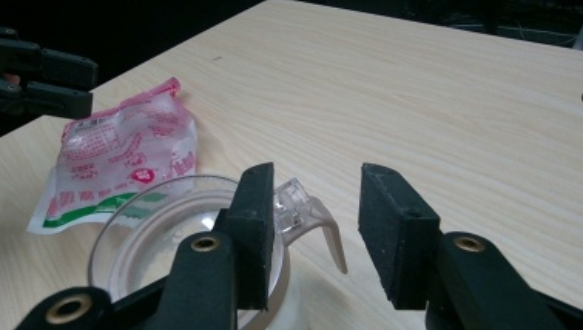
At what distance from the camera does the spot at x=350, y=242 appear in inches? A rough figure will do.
10 in

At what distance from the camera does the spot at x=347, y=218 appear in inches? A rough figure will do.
10 in

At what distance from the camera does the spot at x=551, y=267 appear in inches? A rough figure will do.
8 in

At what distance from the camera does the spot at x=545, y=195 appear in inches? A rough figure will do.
10 in

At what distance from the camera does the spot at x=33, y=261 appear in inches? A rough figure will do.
11 in

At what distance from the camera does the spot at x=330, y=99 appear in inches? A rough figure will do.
15 in

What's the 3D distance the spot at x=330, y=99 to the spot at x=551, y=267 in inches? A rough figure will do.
10 in

